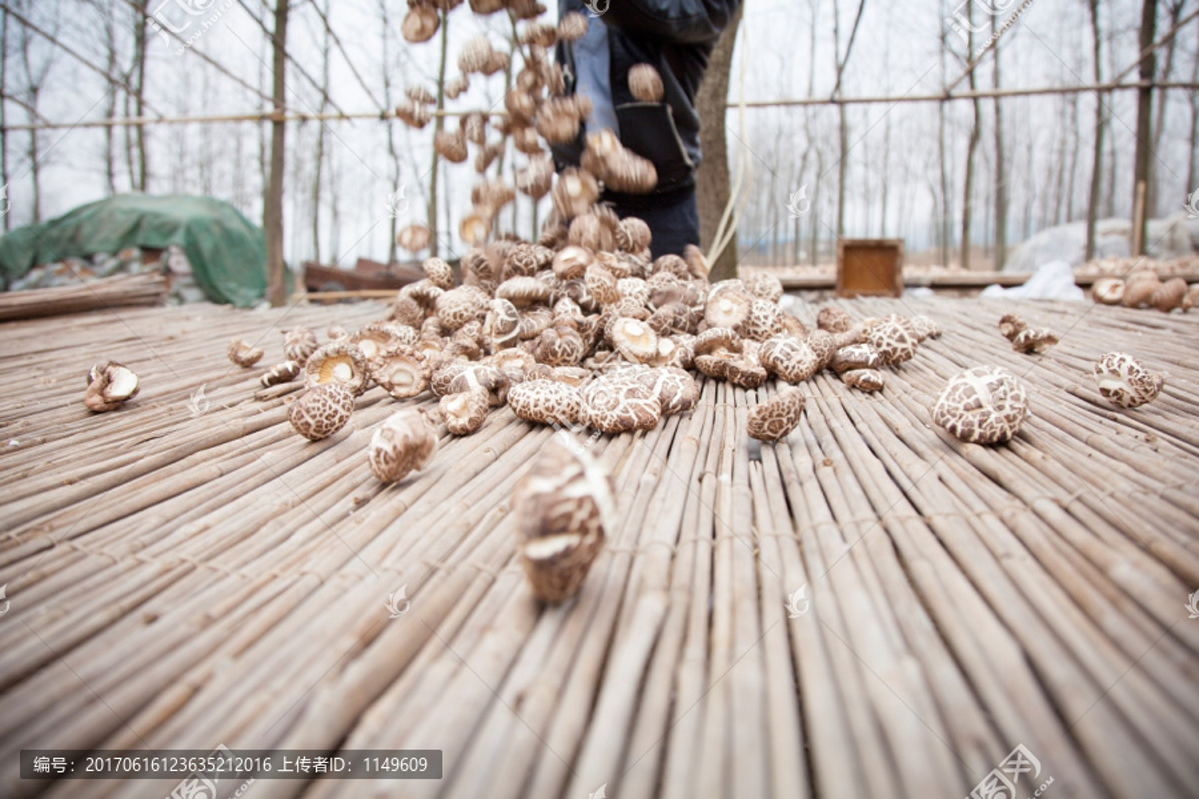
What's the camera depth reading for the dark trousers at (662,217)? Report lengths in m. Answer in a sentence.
The camera is 1.65 m from the dark trousers at (662,217).
